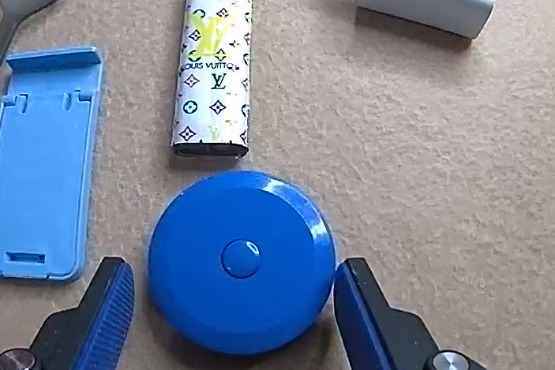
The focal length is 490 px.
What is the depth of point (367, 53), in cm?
16.3
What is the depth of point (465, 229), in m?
0.14
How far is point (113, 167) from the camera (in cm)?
15.2
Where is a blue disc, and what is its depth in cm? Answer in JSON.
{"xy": [241, 263], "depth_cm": 12.2}
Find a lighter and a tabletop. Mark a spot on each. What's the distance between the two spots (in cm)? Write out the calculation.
Lighter: at (213, 61), depth ≈ 15.3 cm
Tabletop: at (545, 187), depth ≈ 14.0 cm
Gap in the image plane ≈ 11.9 cm
Depth gap = 15.3 − 14.0 = 1.3 cm
Distance = √(gap in the image plane² + depth gap²) = √(11.9² + 1.3²) = 12.0 cm
